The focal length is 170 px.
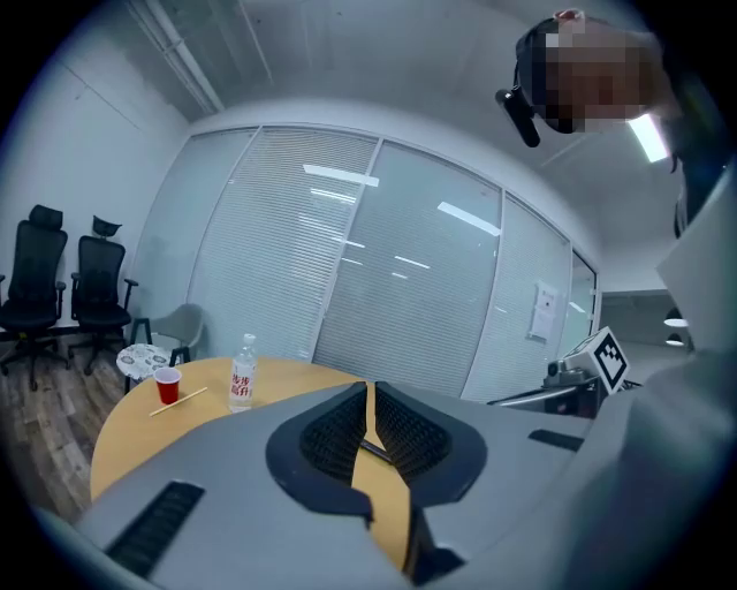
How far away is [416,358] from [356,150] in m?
1.553

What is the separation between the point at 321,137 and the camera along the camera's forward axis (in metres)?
1.067

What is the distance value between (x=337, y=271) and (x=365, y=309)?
288 millimetres

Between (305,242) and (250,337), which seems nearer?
(250,337)

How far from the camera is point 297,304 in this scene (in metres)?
1.038

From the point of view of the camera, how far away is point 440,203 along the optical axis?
3.587 feet

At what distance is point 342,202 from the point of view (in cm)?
106.2

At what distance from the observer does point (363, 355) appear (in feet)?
3.434

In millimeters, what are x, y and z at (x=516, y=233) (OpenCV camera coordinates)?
(1223, -517, 1135)

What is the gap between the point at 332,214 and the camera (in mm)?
1057

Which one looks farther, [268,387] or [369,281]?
[369,281]

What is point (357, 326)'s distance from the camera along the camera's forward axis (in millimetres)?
1048

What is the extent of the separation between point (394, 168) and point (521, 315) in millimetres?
1494

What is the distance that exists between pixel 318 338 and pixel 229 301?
683 mm

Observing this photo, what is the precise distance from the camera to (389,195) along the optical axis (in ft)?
3.522

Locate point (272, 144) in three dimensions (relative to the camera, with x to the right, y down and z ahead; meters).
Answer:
(-0.785, -1.237, 1.043)

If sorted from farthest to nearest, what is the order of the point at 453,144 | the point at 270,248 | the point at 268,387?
the point at 453,144 > the point at 270,248 > the point at 268,387

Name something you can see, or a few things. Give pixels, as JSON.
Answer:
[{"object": "red cup", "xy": [168, 385]}]
